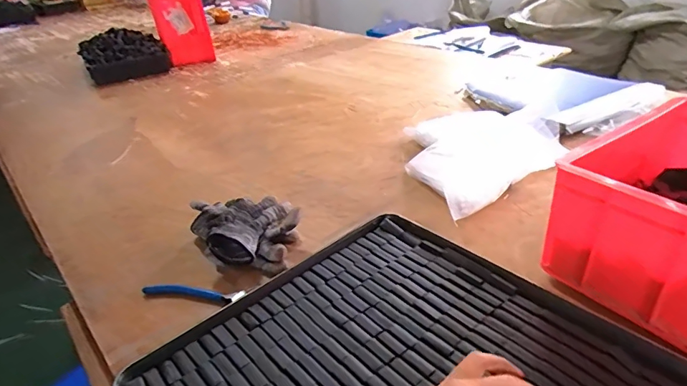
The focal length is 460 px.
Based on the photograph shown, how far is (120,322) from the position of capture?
539 mm

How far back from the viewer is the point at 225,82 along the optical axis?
50.61 inches

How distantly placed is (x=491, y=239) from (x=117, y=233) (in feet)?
1.819

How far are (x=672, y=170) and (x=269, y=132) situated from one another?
28.35 inches

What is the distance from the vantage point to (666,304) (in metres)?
0.442

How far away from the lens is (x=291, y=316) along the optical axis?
50.6 centimetres

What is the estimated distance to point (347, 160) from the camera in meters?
0.854

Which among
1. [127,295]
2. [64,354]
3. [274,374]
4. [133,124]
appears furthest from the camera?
[64,354]

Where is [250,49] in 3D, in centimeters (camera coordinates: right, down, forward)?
(-32.3, -49.9, 157.8)

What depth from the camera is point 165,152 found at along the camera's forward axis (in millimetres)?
906

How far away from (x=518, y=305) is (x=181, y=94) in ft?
3.337

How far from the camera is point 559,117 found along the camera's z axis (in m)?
0.893

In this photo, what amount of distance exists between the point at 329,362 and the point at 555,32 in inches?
93.99

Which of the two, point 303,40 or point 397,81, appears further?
point 303,40

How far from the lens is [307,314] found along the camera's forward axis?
0.507 metres

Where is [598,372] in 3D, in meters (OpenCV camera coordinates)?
(0.234, 0.165, 0.423)

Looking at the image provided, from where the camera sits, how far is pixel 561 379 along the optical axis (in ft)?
1.372

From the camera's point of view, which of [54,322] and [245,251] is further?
[54,322]

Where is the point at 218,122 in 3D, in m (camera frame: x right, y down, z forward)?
(-0.279, -0.158, 1.014)

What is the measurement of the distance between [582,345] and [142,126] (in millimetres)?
998

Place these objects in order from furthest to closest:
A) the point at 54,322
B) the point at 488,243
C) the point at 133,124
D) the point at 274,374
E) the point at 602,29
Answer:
the point at 602,29
the point at 54,322
the point at 133,124
the point at 488,243
the point at 274,374

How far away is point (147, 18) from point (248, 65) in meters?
1.000

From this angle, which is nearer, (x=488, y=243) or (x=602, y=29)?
(x=488, y=243)
